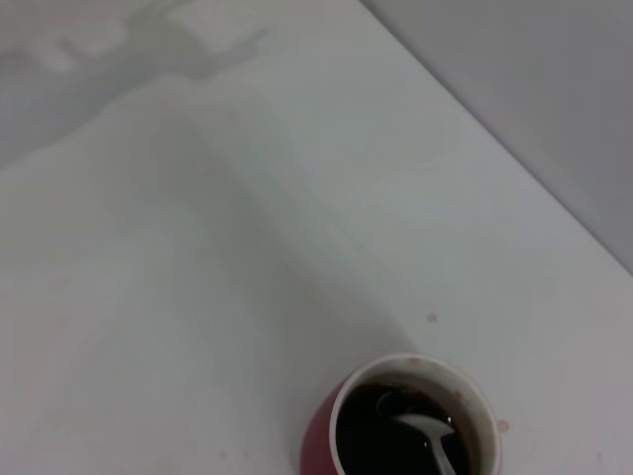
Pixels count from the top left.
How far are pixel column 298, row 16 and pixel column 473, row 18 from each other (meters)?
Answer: They're about 0.171 meters apart.
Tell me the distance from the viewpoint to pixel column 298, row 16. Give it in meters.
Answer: 0.558 meters from the camera.
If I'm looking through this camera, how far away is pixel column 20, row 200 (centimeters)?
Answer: Around 42.4 centimeters.
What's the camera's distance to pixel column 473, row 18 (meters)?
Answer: Roughly 0.449 meters from the viewpoint.
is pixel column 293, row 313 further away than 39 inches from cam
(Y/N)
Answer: N
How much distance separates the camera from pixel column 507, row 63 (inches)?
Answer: Roughly 17.4 inches.
